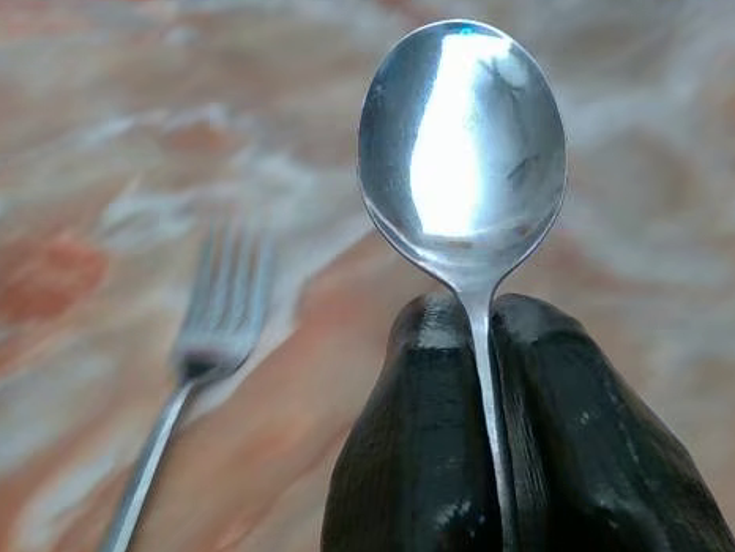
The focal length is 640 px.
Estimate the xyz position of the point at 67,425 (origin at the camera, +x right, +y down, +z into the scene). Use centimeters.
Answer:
(-7.6, 3.8, 16.6)

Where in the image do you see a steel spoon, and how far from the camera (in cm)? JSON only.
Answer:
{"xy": [462, 155], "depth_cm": 11.8}

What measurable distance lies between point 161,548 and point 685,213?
0.19 meters

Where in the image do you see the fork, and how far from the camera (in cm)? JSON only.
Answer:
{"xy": [155, 448], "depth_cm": 15.8}

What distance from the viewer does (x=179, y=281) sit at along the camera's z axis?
20.2 centimetres

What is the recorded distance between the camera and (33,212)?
0.24 meters

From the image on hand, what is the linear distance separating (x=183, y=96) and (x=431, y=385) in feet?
0.86

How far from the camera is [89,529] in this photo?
144 millimetres

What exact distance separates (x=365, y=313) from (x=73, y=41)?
264 millimetres

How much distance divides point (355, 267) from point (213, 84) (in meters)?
0.15

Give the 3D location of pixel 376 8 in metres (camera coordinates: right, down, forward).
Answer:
(0.005, -0.153, 0.361)

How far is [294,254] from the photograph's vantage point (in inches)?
8.19

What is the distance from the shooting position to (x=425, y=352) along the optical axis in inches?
2.96

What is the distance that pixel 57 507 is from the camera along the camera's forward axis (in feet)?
0.49

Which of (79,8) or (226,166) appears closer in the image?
(226,166)

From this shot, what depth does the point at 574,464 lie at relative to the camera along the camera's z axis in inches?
2.40

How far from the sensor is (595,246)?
204 mm

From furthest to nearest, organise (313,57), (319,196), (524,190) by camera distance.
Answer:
1. (313,57)
2. (319,196)
3. (524,190)

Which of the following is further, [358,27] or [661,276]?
[358,27]
